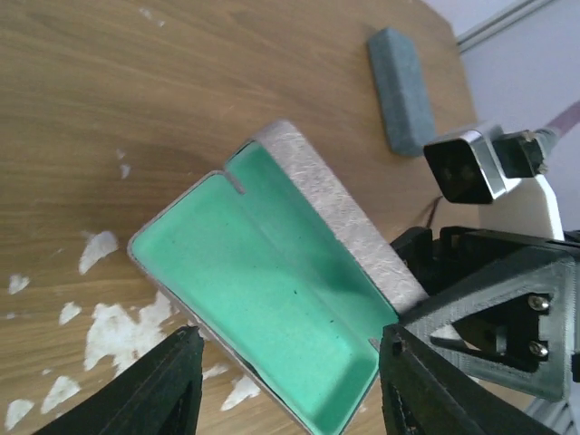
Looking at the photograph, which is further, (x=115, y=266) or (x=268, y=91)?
(x=268, y=91)

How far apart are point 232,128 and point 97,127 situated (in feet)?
0.330

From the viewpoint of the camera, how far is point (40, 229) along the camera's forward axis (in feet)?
0.603

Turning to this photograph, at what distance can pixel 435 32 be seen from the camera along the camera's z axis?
650 mm

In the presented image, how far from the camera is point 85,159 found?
0.206m

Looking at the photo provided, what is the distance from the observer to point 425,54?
59.1 cm

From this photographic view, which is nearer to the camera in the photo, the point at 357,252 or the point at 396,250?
the point at 357,252

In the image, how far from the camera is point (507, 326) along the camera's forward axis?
0.556ft

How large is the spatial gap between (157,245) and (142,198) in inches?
2.91

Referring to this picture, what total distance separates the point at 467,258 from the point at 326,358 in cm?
10.2

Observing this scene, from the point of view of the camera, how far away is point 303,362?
193 millimetres

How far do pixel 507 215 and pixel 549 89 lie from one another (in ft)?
2.038

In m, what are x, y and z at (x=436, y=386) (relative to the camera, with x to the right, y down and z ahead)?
(0.027, 0.030, 0.064)

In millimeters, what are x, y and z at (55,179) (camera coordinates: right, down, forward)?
(-128, -23, 194)

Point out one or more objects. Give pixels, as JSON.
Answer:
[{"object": "open grey green-lined rectangular case", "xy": [272, 299]}]

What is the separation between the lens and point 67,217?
19.3cm

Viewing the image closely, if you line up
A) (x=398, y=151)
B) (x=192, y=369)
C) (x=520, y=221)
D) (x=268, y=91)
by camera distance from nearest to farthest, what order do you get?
(x=192, y=369), (x=520, y=221), (x=268, y=91), (x=398, y=151)

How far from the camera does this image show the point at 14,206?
17.9 centimetres
